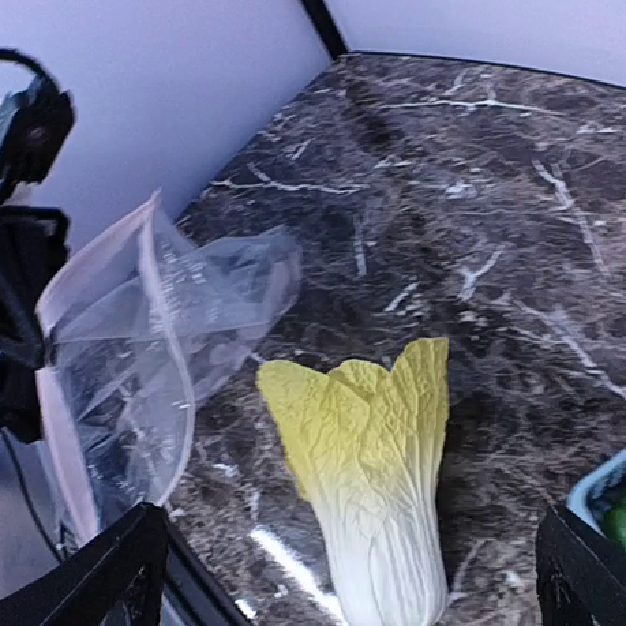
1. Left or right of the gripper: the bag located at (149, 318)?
Left.
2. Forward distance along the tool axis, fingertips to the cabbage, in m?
Around 0.165 m.
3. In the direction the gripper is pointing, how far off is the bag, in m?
Around 0.125 m.
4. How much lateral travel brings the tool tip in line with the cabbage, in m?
0.005 m right.
